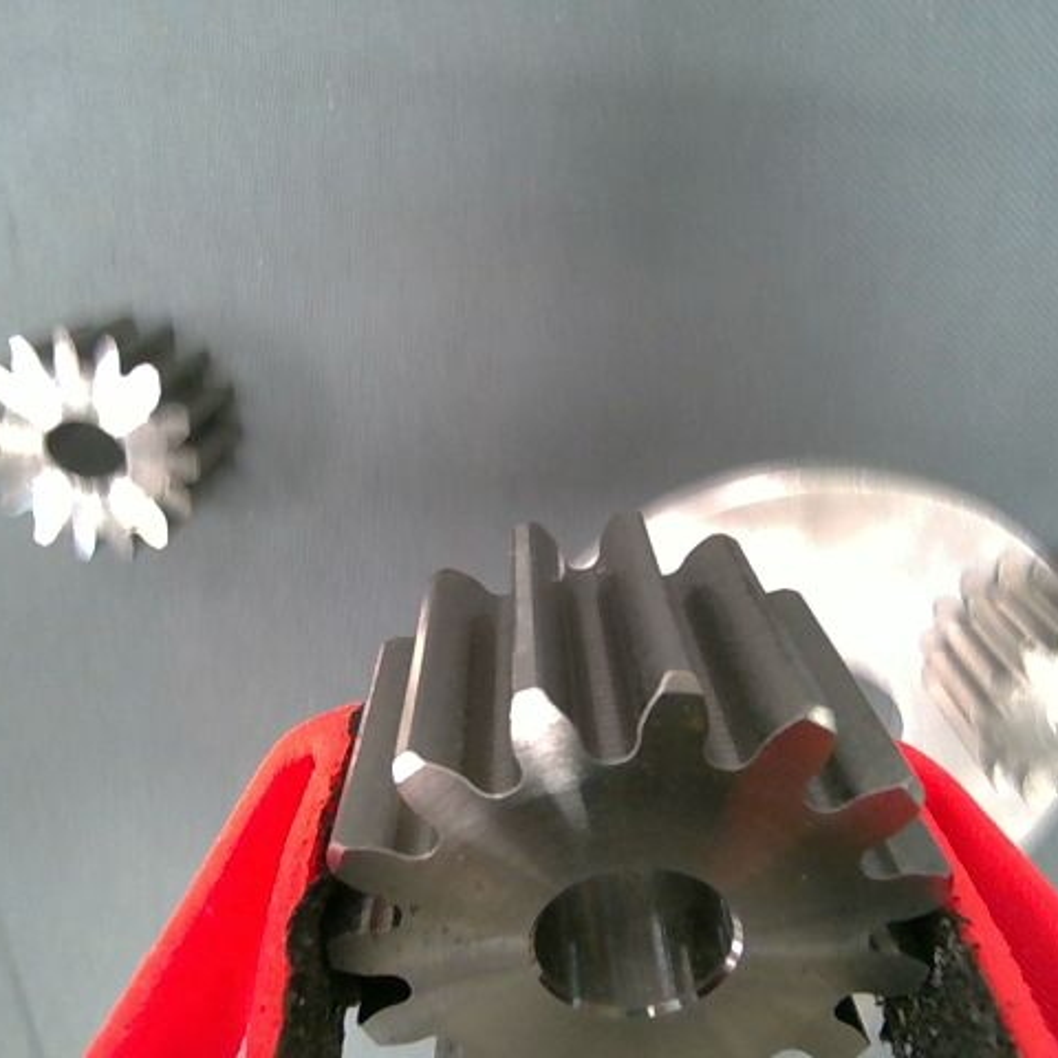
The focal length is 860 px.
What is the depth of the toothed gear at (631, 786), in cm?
6.7
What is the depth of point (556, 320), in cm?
17.3
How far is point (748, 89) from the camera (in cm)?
15.4
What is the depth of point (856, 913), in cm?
6.8
